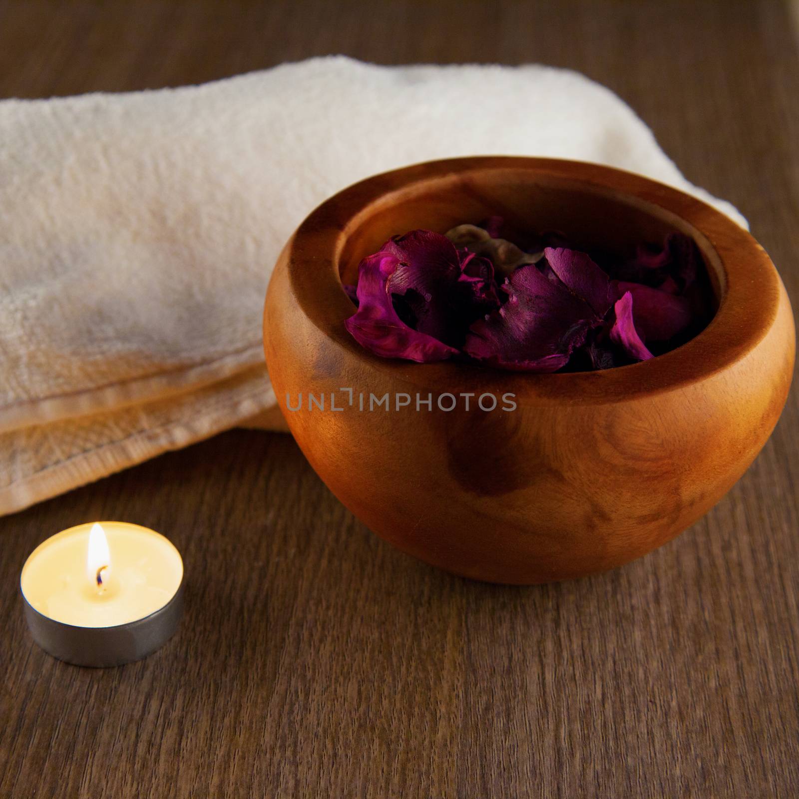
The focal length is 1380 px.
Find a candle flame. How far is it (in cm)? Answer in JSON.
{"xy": [98, 558], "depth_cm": 34.0}
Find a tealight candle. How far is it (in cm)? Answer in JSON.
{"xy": [103, 594], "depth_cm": 34.4}
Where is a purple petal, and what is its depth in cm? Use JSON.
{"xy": [532, 324], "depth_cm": 30.7}
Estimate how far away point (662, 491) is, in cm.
29.9
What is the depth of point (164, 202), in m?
0.422
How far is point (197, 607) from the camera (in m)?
0.348
